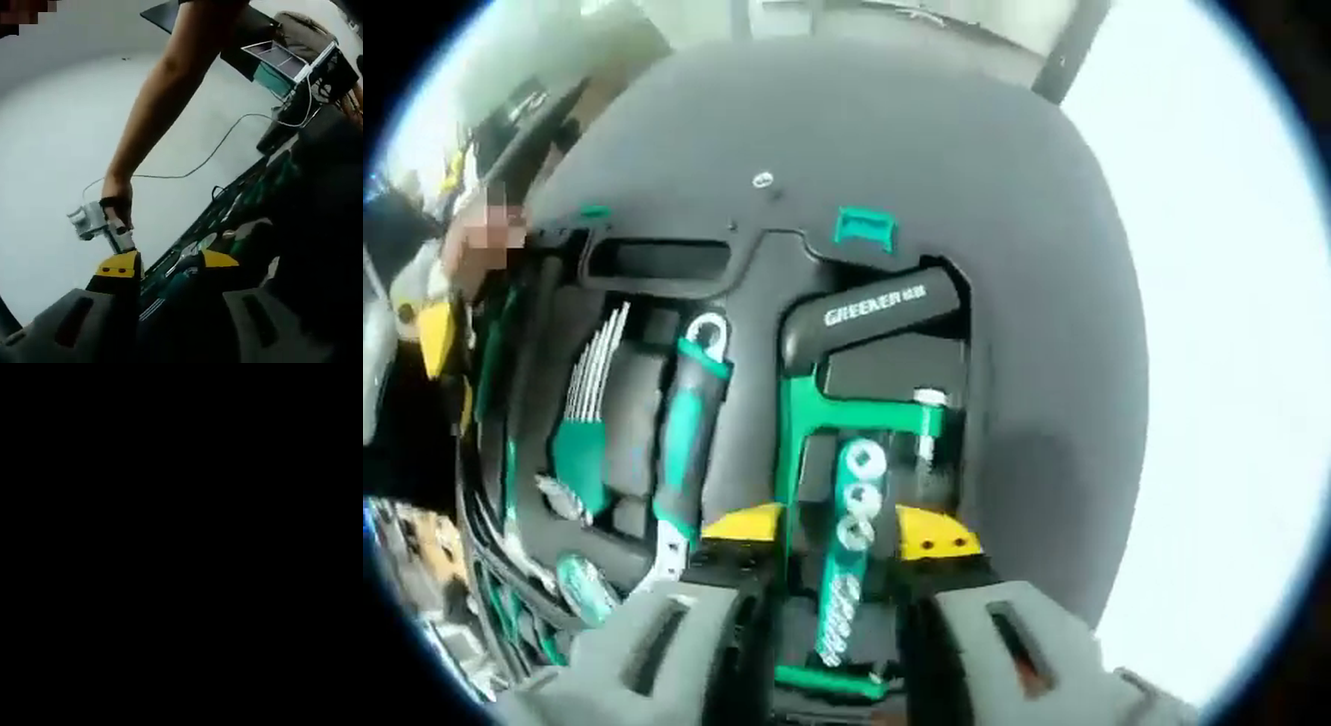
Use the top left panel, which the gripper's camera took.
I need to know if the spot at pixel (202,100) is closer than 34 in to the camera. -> no
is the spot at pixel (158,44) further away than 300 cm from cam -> no
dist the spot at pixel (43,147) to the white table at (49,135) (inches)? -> 3 in
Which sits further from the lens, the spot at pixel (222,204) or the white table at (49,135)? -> the white table at (49,135)
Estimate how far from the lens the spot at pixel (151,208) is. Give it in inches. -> 27 in
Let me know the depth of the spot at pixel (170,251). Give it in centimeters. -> 39 cm
